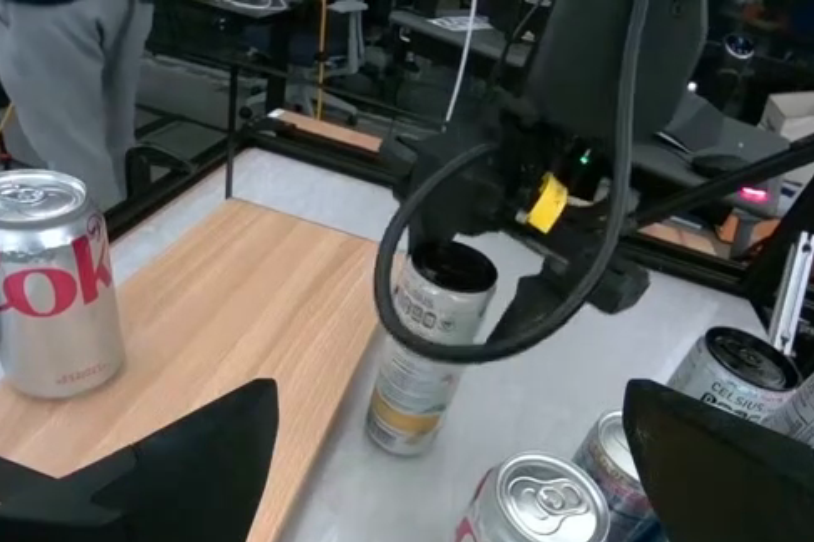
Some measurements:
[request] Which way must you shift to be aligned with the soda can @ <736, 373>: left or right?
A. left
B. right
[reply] B
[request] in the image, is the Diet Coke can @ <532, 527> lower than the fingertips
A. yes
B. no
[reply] A
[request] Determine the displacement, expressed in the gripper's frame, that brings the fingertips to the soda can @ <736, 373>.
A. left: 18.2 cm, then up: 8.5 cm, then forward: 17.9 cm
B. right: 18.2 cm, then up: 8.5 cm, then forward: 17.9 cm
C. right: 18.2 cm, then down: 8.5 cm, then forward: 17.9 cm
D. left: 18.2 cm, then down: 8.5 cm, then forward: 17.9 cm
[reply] C
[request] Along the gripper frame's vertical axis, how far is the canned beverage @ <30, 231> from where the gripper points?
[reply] Up: 0.1 cm
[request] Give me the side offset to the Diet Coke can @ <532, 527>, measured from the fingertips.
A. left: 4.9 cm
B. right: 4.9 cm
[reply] B
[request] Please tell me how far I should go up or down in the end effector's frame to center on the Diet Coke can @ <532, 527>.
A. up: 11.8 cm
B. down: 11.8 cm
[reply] B
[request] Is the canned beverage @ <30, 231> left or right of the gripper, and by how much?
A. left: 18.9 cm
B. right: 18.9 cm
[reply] A
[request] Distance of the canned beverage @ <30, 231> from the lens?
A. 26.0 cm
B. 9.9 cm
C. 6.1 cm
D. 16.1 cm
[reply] A
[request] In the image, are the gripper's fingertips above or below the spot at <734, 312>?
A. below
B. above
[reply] A
